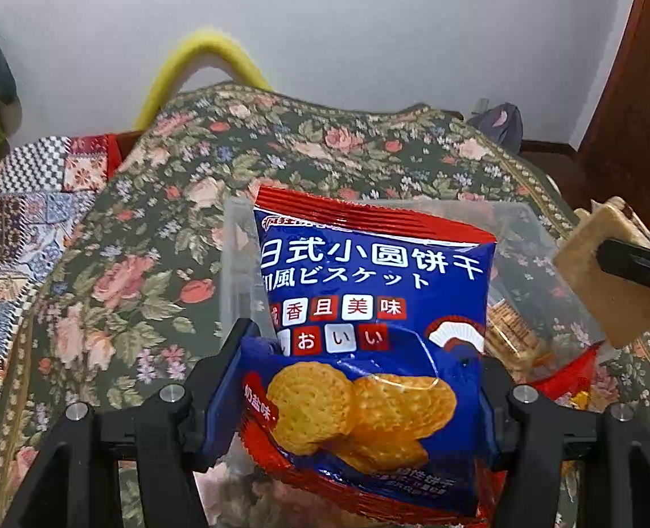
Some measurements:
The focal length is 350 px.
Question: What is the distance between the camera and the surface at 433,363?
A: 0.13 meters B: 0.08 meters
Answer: B

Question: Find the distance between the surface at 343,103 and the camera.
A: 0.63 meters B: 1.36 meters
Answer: B

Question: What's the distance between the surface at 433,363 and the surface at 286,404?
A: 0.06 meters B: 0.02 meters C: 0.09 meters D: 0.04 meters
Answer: D

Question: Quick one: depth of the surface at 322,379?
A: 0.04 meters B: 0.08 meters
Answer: B

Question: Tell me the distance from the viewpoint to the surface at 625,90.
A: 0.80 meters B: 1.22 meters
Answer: B

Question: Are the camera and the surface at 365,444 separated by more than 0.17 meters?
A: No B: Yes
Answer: A

